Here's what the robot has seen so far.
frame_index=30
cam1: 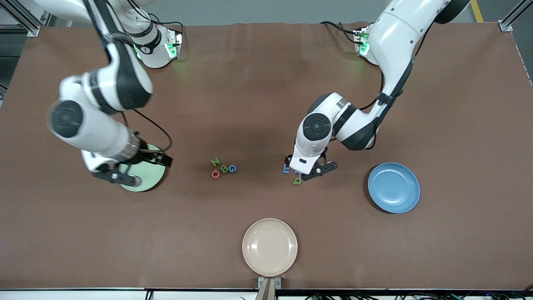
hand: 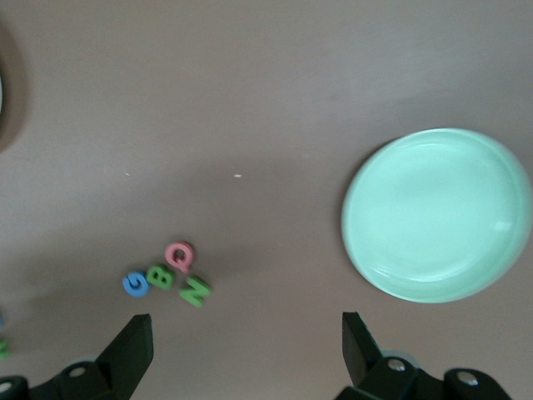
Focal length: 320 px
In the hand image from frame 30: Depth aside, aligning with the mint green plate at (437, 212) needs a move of 209mm right and 22mm up.
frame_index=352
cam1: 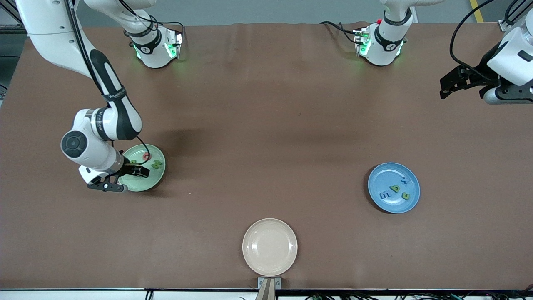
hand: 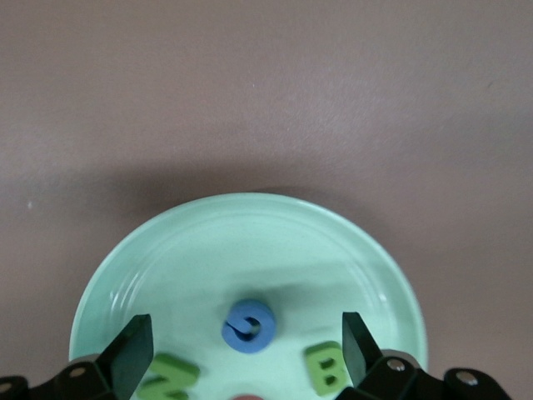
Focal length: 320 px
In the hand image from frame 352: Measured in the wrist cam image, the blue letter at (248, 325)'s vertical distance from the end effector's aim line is 17mm down.
